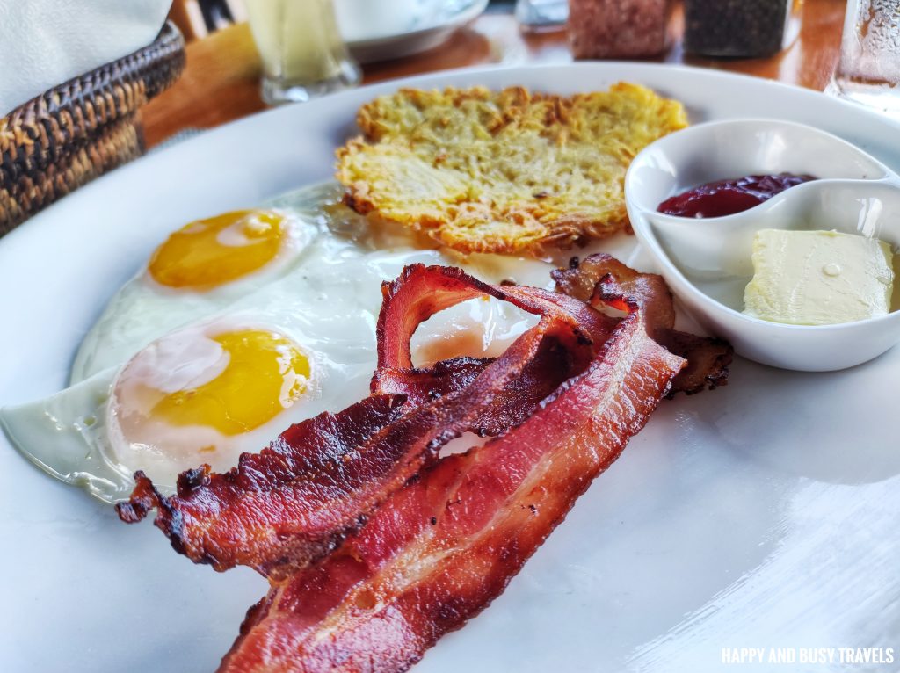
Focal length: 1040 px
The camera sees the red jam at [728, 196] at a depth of 26.8 cm.
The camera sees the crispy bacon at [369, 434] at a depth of 21.9 cm.
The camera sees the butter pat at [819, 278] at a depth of 23.3 cm.
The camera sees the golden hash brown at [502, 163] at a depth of 31.1 cm.
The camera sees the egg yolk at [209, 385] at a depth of 24.5 cm.
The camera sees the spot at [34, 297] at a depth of 27.7 cm.
